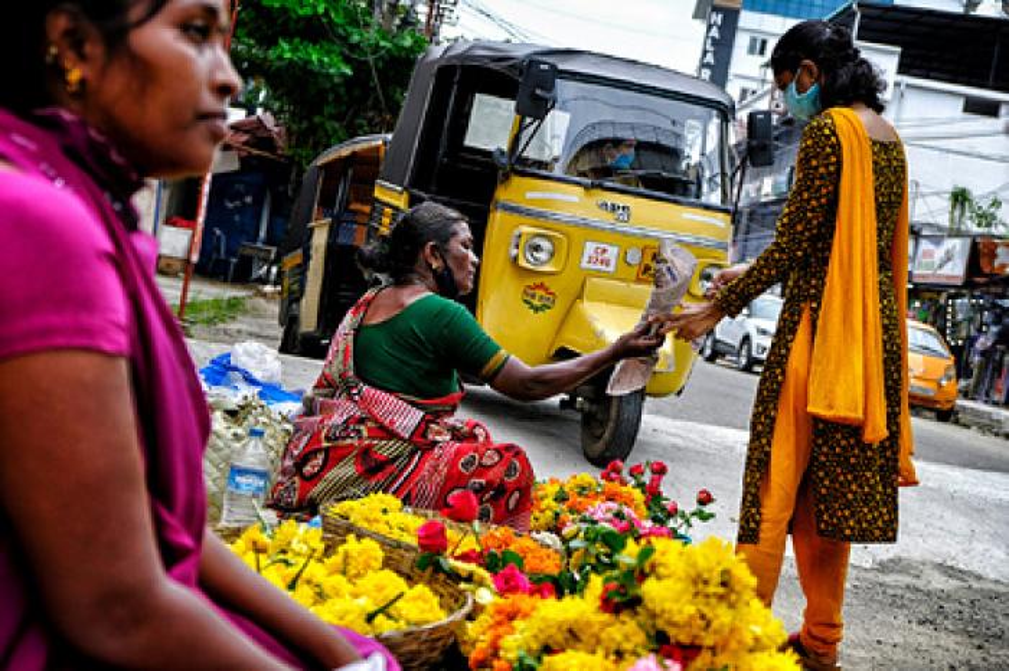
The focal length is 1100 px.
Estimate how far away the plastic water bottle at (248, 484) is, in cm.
414.8
